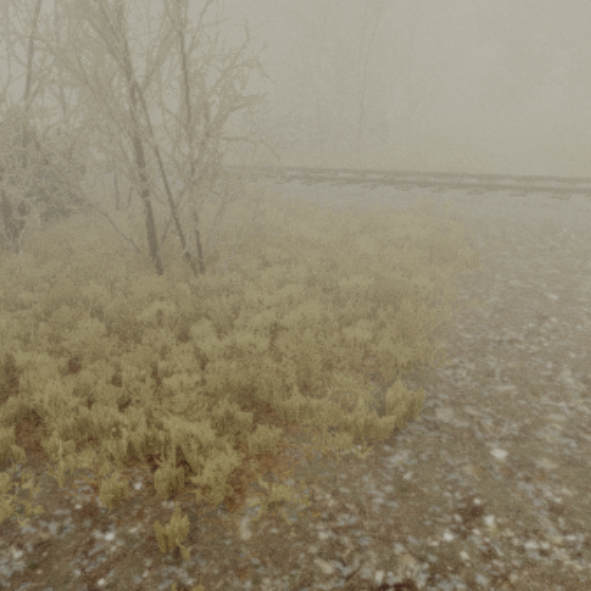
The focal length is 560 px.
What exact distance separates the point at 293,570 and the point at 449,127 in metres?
34.1

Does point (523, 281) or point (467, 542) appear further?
point (523, 281)

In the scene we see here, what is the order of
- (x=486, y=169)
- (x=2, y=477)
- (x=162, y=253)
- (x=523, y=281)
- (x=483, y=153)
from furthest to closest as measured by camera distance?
(x=483, y=153) → (x=486, y=169) → (x=162, y=253) → (x=523, y=281) → (x=2, y=477)

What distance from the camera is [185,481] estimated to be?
19.9 feet

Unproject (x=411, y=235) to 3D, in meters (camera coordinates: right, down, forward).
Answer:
(2.62, -1.42, 13.06)

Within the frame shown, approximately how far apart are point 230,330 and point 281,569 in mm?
4736

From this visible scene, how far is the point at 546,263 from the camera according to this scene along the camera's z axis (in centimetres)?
1214

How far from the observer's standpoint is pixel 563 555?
205 inches

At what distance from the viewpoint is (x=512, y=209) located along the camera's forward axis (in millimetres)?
14535

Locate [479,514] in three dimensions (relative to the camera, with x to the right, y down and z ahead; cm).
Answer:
(170, 202, 563)

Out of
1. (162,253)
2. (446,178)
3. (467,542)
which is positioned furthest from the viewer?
(446,178)

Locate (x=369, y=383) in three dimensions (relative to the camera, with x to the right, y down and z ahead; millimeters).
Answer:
(936, 1114, 7580)

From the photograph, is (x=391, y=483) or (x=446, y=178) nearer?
(x=391, y=483)

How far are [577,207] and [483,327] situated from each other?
6.75m

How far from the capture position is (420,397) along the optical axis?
692 centimetres

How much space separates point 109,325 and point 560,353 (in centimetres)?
709

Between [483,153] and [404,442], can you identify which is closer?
[404,442]

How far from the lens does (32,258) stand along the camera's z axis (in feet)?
38.9

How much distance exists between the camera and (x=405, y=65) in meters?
30.4

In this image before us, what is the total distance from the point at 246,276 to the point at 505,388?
17.2ft

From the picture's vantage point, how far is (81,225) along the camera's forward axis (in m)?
15.3

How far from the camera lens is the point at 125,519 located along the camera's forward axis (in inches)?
219

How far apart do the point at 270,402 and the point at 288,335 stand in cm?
115
